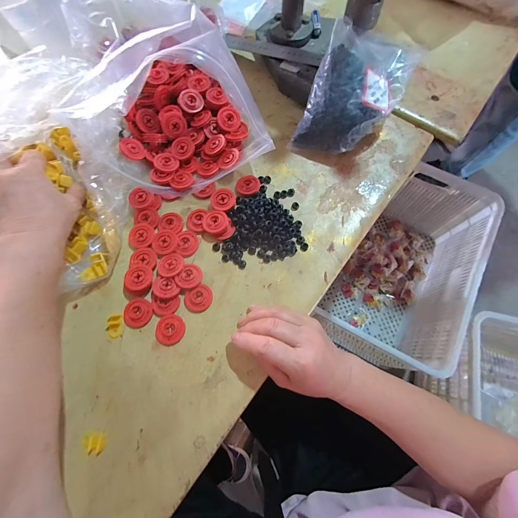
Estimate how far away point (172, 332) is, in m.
0.309
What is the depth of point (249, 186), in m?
0.369
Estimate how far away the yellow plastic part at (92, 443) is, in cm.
27.6
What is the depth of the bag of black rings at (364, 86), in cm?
36.9
